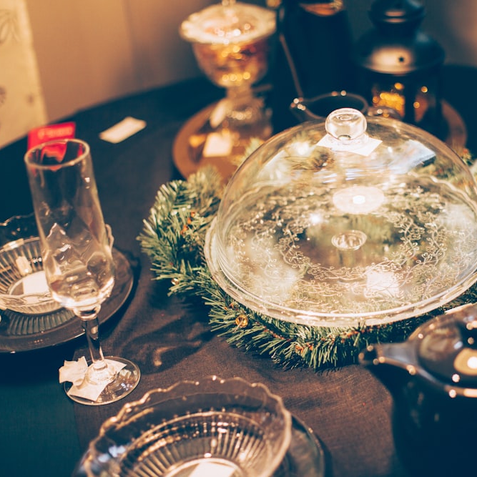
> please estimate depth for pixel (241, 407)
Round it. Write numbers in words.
ninety-seven centimetres
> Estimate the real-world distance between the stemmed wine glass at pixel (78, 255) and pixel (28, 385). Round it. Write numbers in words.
fourteen centimetres
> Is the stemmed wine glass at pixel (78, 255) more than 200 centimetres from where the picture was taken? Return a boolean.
false
